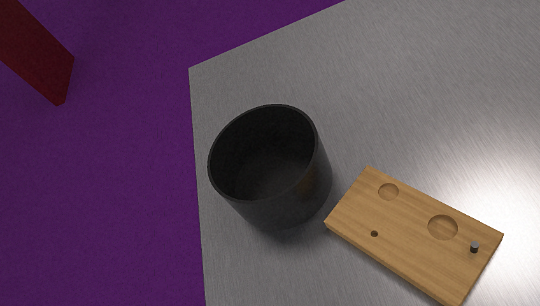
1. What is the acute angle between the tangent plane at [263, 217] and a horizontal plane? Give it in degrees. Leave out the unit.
89
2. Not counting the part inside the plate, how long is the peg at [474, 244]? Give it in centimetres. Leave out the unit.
1.2
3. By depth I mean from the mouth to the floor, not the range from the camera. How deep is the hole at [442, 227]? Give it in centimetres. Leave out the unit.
0.6
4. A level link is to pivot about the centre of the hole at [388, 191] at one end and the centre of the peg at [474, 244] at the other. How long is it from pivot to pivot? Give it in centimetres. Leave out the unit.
8.4
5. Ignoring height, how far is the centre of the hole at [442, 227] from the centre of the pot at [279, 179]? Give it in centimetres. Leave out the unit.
16.7
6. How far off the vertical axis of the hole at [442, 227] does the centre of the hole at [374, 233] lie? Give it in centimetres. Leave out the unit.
5.6
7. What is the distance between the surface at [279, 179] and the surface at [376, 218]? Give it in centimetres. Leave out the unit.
11.6
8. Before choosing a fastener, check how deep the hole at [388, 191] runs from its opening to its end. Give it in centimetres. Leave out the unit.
0.4
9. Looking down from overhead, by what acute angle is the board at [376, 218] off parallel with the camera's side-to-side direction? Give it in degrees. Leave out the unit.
42
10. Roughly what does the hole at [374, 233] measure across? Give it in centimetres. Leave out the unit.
0.6
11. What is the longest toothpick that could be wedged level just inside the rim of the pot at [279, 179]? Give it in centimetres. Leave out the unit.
10.8
